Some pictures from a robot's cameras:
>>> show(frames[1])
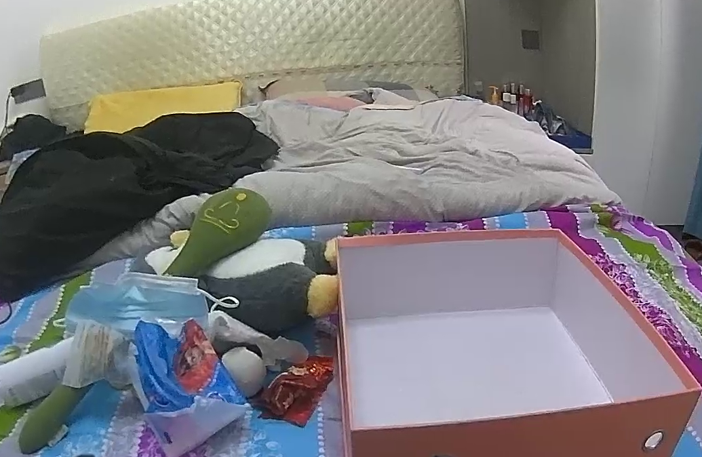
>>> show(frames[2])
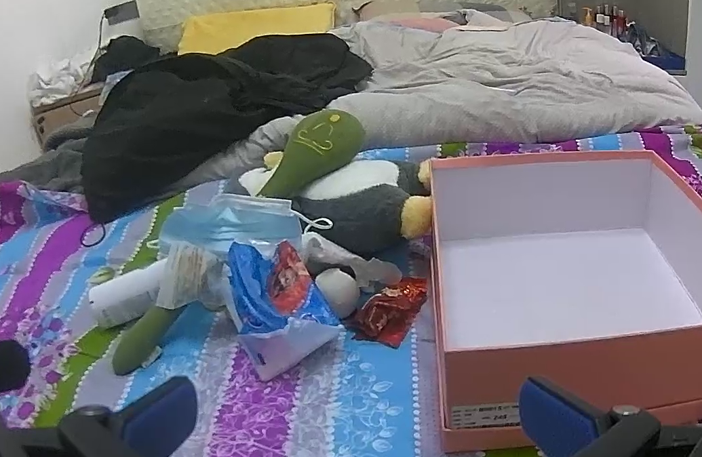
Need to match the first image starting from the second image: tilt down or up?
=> up
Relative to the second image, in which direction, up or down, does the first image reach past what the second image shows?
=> up
